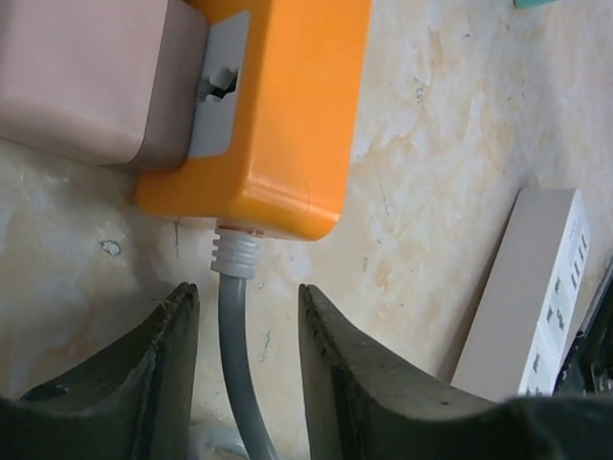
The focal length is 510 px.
Measured from the camera, the point at (106, 64) is 3.9 inches away.
Between the point at (6, 183) and the point at (124, 437), the one lying at greater depth is the point at (6, 183).
The depth of the point at (108, 402) is 2.5 inches.
Depth-wise, of the point at (218, 202) and the point at (587, 35), the nearer is the point at (218, 202).
